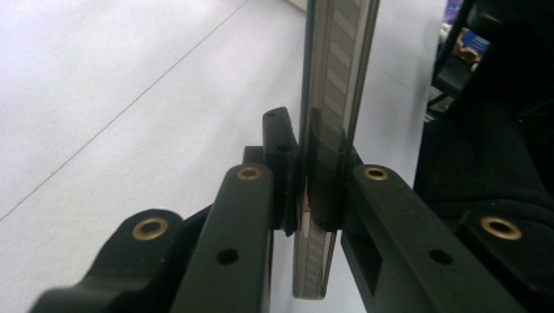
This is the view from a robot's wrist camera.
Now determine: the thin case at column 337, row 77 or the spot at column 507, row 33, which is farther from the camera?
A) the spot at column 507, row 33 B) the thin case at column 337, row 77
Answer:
A
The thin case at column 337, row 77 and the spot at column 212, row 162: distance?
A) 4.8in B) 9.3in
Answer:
A
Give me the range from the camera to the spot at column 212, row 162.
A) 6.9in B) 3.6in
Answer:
A
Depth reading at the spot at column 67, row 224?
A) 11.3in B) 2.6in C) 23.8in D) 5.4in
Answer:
D
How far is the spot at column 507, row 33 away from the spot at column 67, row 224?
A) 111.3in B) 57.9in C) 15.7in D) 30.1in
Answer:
C
